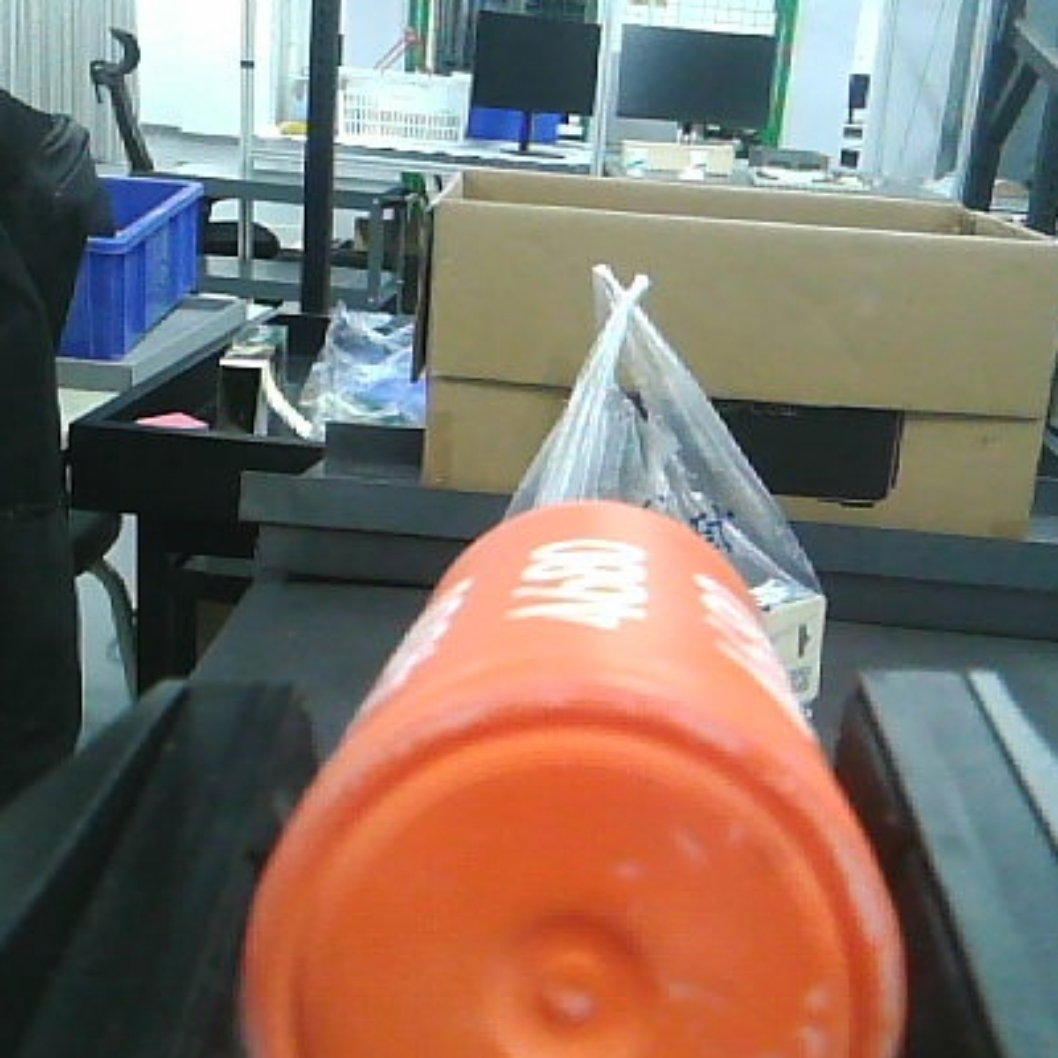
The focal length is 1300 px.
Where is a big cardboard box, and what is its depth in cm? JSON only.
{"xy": [868, 339], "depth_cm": 92.1}
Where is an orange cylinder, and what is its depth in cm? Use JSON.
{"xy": [575, 858], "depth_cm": 8.0}
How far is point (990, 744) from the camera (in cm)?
9.2
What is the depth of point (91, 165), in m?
1.144
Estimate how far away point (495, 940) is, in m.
0.079
